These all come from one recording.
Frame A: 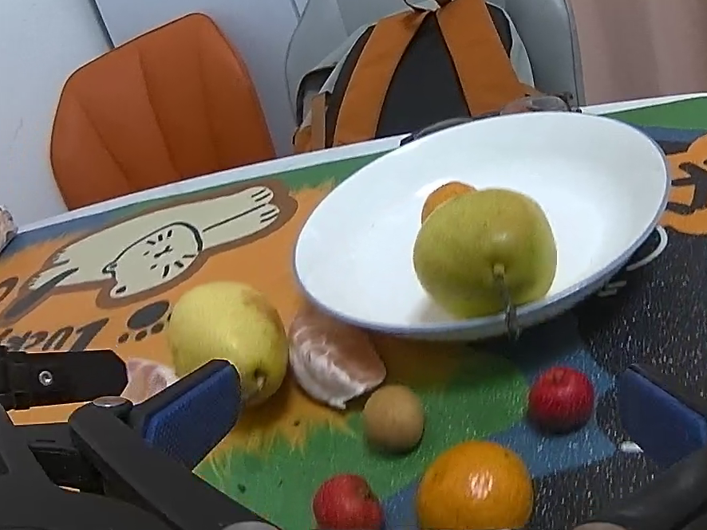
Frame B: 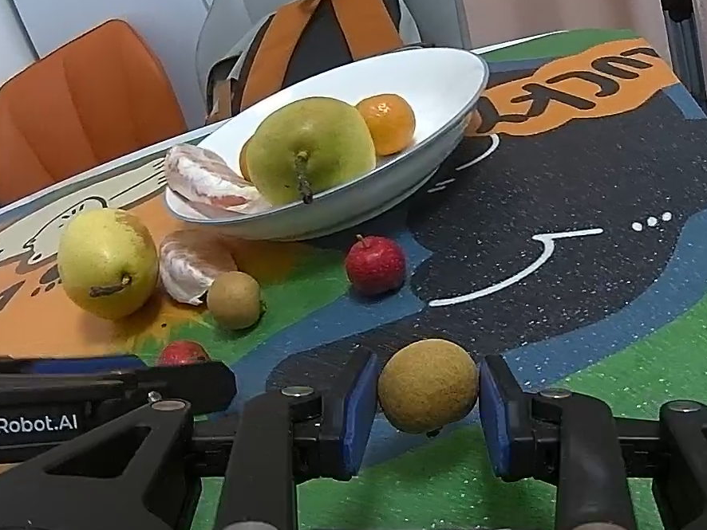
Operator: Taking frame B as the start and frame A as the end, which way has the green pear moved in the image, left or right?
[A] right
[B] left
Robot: A
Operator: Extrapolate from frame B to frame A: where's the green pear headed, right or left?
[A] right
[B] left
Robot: A
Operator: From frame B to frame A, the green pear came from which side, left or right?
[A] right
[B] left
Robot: B
